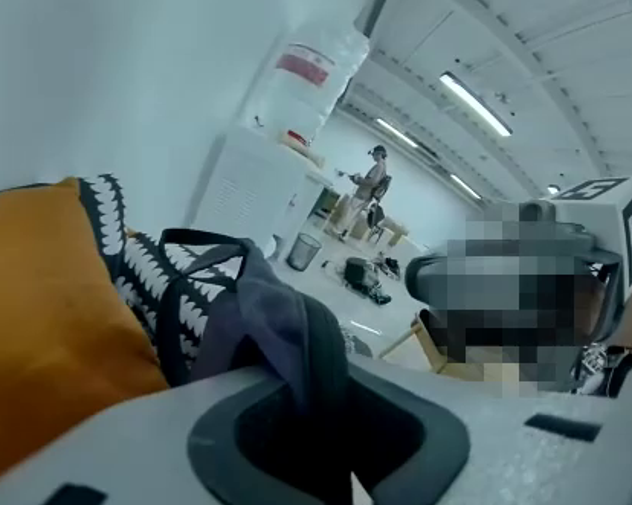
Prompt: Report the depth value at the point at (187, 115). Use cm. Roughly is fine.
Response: 48 centimetres.

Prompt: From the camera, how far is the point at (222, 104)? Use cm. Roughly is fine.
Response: 60 centimetres.

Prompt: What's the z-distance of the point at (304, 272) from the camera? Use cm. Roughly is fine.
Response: 216 centimetres.

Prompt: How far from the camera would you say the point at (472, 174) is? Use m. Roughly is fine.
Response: 4.88 metres.

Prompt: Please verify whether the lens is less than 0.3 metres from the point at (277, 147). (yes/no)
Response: No.

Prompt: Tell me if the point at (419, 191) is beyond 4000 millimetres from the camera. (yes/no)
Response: Yes.

